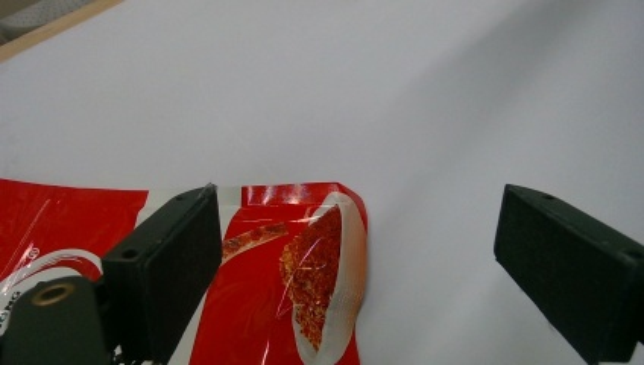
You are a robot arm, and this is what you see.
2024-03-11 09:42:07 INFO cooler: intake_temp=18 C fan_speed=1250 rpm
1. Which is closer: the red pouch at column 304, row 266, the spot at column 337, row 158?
the red pouch at column 304, row 266
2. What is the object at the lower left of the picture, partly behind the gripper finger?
A shiny red packet
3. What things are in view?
Red packet, white tabletop, black gripper fingers
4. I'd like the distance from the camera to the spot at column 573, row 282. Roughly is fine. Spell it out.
seven centimetres
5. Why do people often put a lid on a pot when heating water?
A lid keeps the heat in, so the water boils sooner.
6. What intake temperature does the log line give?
18 C
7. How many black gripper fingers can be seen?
Two
